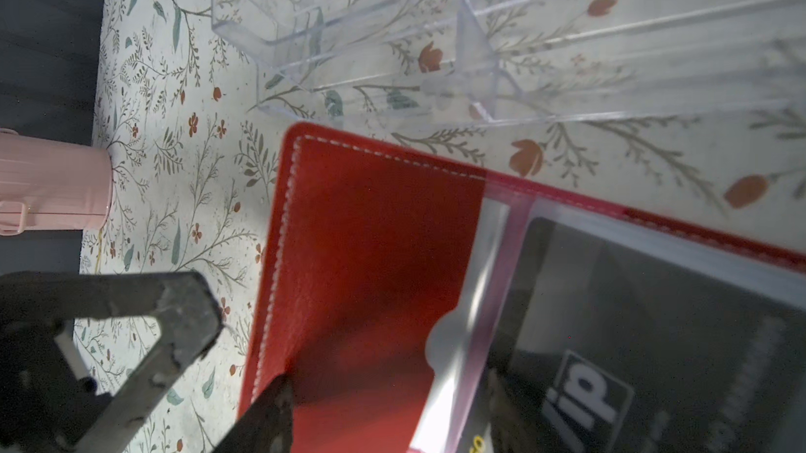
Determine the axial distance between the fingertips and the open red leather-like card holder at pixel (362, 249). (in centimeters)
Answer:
~1.3 cm.
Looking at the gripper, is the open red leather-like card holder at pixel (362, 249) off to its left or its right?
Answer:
Left.
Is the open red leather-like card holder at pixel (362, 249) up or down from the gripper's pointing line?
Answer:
Up.
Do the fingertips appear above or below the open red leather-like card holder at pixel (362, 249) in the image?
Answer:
Below.
